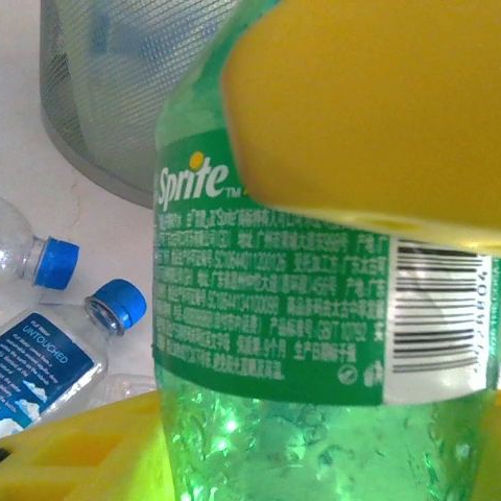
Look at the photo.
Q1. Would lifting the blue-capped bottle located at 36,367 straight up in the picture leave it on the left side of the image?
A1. yes

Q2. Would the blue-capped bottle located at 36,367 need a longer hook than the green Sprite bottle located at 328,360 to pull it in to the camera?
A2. yes

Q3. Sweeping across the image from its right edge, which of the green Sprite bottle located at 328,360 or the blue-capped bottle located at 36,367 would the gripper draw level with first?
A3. the green Sprite bottle

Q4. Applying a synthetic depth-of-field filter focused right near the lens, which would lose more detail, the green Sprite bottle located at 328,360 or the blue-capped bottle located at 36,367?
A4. the blue-capped bottle

